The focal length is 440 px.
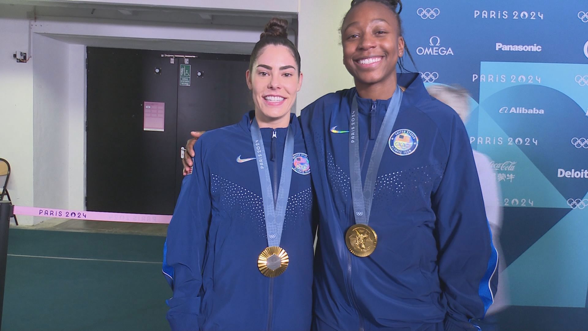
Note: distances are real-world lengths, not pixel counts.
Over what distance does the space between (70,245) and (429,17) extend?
4.89 m

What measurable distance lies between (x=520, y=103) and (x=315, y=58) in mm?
1867

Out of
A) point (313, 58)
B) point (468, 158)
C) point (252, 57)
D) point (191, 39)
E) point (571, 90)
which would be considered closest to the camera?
point (468, 158)

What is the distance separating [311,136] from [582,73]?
87.9 inches

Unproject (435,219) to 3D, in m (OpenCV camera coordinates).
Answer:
(0.47, 0.18, 1.48)

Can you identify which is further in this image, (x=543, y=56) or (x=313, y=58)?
(x=313, y=58)

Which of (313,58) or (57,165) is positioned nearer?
(313,58)

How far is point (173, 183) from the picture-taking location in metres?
7.12

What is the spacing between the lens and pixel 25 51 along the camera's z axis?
6.14 metres

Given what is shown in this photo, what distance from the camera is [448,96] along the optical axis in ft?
9.61

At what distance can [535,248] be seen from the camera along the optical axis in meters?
2.94

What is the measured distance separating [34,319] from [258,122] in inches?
110

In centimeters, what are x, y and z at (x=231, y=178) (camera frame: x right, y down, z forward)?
(-22, 5, 158)

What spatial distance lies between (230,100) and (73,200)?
3.03m

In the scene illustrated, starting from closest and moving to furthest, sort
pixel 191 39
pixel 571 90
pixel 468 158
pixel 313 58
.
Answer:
pixel 468 158
pixel 571 90
pixel 313 58
pixel 191 39

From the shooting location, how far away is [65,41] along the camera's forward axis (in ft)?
22.3

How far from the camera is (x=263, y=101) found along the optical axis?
1620mm

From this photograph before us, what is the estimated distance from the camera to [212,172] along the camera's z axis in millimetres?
1591

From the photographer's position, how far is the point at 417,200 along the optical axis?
1438mm

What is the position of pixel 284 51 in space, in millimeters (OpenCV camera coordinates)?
(-35, -421, 1636)

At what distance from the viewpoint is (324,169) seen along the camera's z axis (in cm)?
153

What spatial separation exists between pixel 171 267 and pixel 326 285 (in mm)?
553

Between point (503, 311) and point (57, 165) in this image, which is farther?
point (57, 165)
